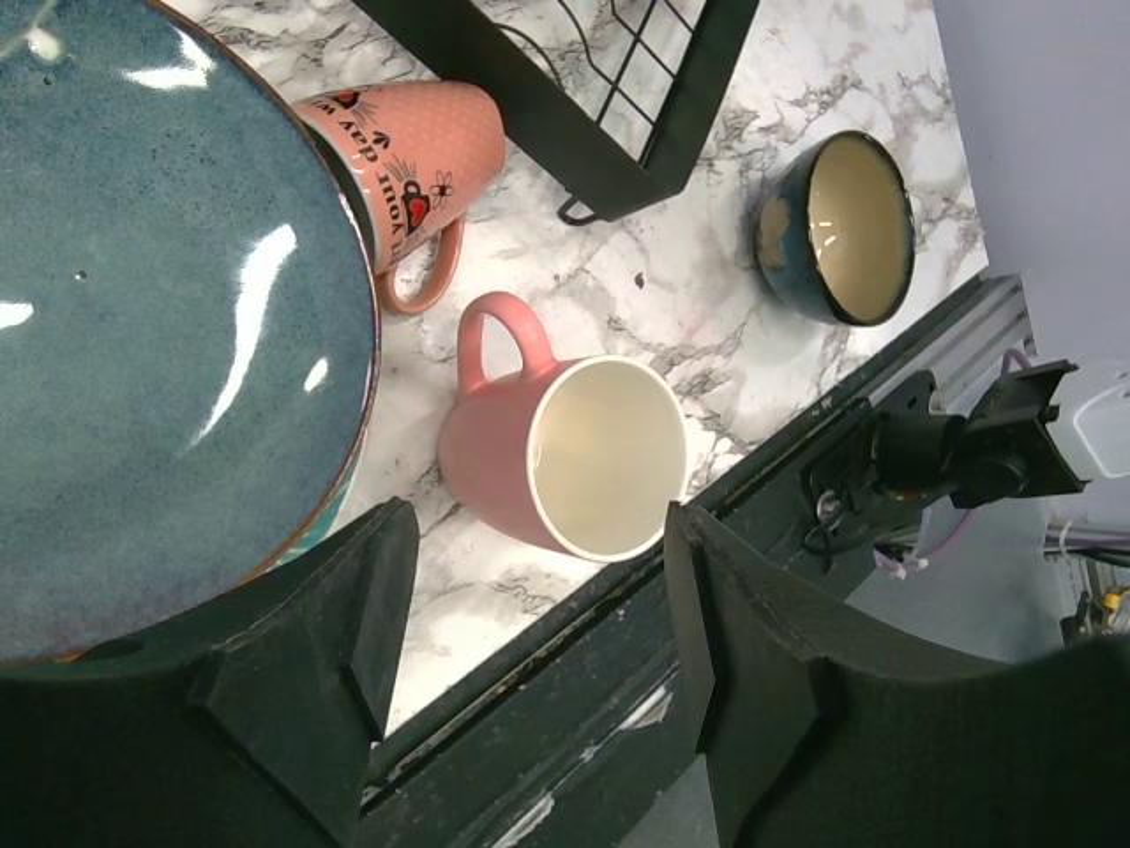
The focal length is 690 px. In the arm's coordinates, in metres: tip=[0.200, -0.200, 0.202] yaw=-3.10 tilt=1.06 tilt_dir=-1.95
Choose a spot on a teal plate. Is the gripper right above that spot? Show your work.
Teal plate: pixel (189, 340)
Spot straight below the gripper: (341, 497)
Offset right in the picture: about -0.050 m
Offset up in the picture: about 0.056 m
Picture right, in the arm's axes = (cos(yaw), sin(yaw)) = (cos(-3.10), sin(-3.10)) = (-0.999, -0.042)
Picture up, in the arm's axes = (-sin(yaw), cos(yaw)) = (0.042, -0.999)
Move = offset right * picture right + offset up * picture up = -0.050 * (-0.999, -0.042) + 0.056 * (0.042, -0.999) = (0.052, -0.054) m
Goal = tip + move = (0.200, -0.200) + (0.052, -0.054) = (0.252, -0.254) m
Length of the move = sqrt(0.052^2 + (-0.054)^2) = 0.075 m
Lined up (within 0.02 m)? 0.075 >= 0.02, so no
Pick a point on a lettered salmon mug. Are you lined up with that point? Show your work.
Lettered salmon mug: pixel (417, 149)
Spot straight below the gripper: (341, 497)
Offset right in the picture: about 0.022 m
Offset up in the picture: about 0.133 m
Picture right, in the arm's axes = (cos(yaw), sin(yaw)) = (cos(-3.10), sin(-3.10)) = (-0.999, -0.042)
Picture up, in the arm's axes = (-sin(yaw), cos(yaw)) = (0.042, -0.999)
Move = offset right * picture right + offset up * picture up = 0.022 * (-0.999, -0.042) + 0.133 * (0.042, -0.999) = (-0.016, -0.134) m
Goal = tip + move = (0.200, -0.200) + (-0.016, -0.134) = (0.184, -0.334) m
Length of the move = sqrt((-0.016)^2 + (-0.134)^2) = 0.135 m
Lined up (within 0.02 m)? 0.135 >= 0.02, so no
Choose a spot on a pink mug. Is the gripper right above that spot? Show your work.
Pink mug: pixel (562, 454)
Spot straight below the gripper: (341, 497)
Offset right in the picture: about 0.123 m
Offset up in the picture: about 0.018 m
Picture right, in the arm's axes = (cos(yaw), sin(yaw)) = (cos(-3.10), sin(-3.10)) = (-0.999, -0.042)
Picture up, in the arm's axes = (-sin(yaw), cos(yaw)) = (0.042, -0.999)
Move = offset right * picture right + offset up * picture up = 0.123 * (-0.999, -0.042) + 0.018 * (0.042, -0.999) = (-0.122, -0.023) m
Goal = tip + move = (0.200, -0.200) + (-0.122, -0.023) = (0.078, -0.223) m
Length of the move = sqrt((-0.122)^2 + (-0.023)^2) = 0.124 m
Lined up (within 0.02 m)? 0.124 >= 0.02, so no
